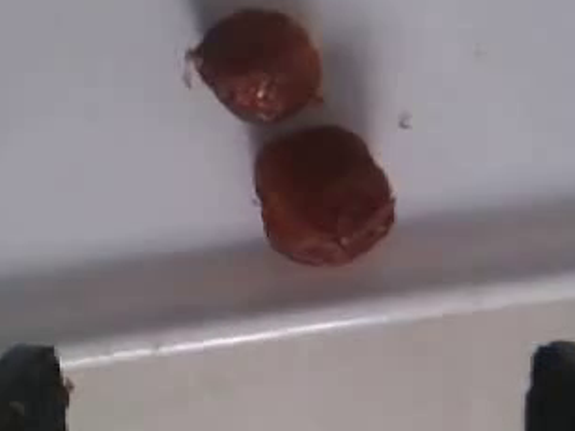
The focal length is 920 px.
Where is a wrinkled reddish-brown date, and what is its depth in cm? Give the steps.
Location: (323, 193)
Edge pixels: (310, 128), (339, 263)
Span in pixels = √((339 - 310)² + (263 - 128)²) = 138 px
Physical span ≈ 2.7 cm
Distance = focal length × physical span / span in pixels = 920 × 2.7 / 138 = 18.0 cm
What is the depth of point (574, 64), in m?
0.19
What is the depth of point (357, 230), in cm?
17.3
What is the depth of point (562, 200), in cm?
20.0
